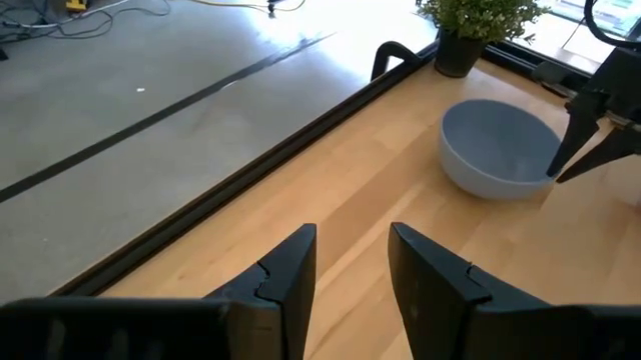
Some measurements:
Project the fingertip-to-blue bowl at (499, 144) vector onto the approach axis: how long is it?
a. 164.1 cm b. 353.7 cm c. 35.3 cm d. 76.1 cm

c. 35.3 cm

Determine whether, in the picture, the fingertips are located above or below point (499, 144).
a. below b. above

a. below

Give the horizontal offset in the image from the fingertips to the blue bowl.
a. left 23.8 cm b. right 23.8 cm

b. right 23.8 cm

